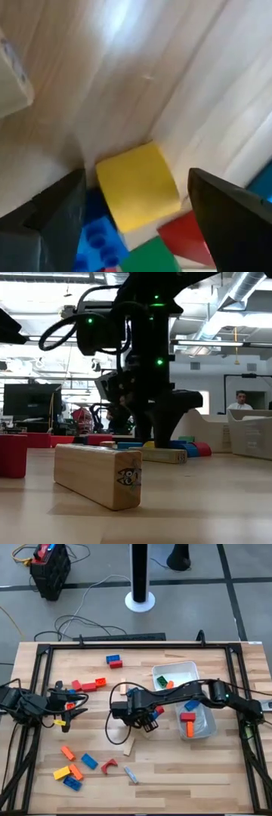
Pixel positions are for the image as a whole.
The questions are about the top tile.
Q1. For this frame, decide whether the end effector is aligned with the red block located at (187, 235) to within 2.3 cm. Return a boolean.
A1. false

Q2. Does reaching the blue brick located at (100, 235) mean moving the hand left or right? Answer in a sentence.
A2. The blue brick located at (100, 235) is positioned to the gripper's left.

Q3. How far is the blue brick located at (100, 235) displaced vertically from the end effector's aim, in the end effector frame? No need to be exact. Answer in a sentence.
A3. Seen from the wrist camera, the blue brick located at (100, 235) sits off the gripper axis vertically, at 2 cm down.

